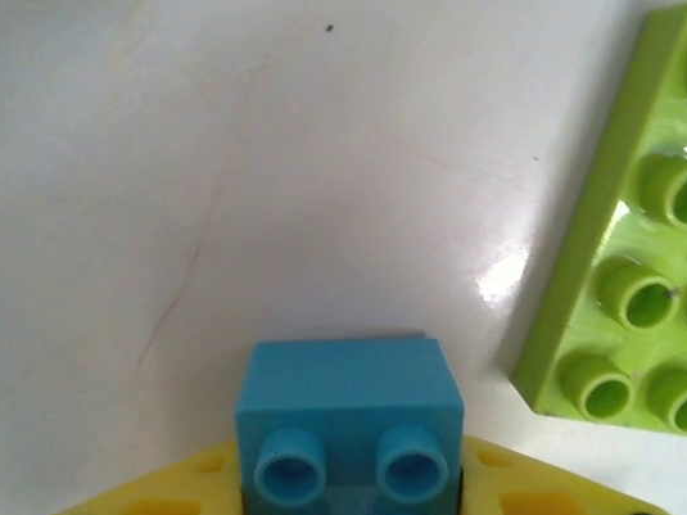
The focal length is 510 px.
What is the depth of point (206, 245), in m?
0.08
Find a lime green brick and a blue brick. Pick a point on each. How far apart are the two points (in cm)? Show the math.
Lime green brick: at (645, 319), depth ≈ 7.5 cm
Blue brick: at (348, 424), depth ≈ 6.7 cm
Difference in the image plane ≈ 4.6 cm
Depth difference = 7.5 − 6.7 = 0.8 cm
Distance = √(difference in the image plane² + depth difference²) = √(4.6² + 0.8²) = 4.7 cm
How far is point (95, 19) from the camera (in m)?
0.07
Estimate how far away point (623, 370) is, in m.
0.08
